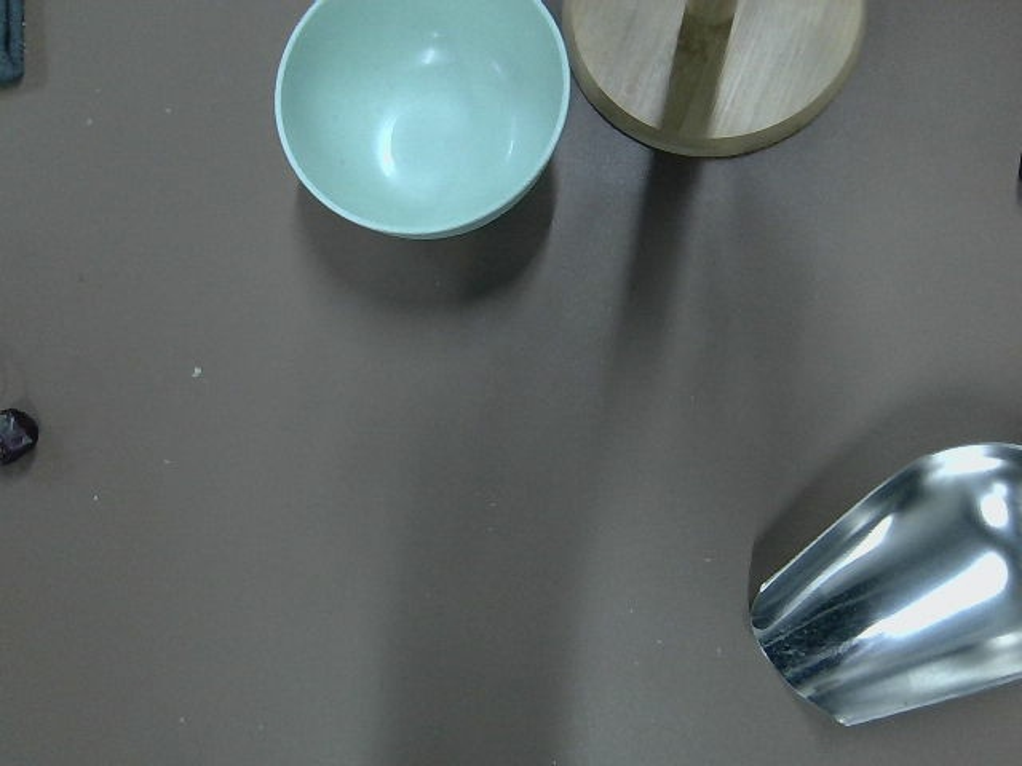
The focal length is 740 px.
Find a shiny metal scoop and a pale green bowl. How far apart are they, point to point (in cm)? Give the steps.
Shiny metal scoop: at (891, 618), depth ~ 32.1 cm
Pale green bowl: at (423, 107), depth ~ 37.9 cm
Gap in the image plane ~ 32.2 cm
Depth gap = 37.9 - 32.1 = 5.8 cm
Straight-line distance = sqrt(gap in the image plane**2 + depth gap**2) = sqrt(32.2**2 + 5.8**2) = 32.7 cm
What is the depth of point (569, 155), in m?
0.377
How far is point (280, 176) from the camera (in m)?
0.392
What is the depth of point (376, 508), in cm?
36.8
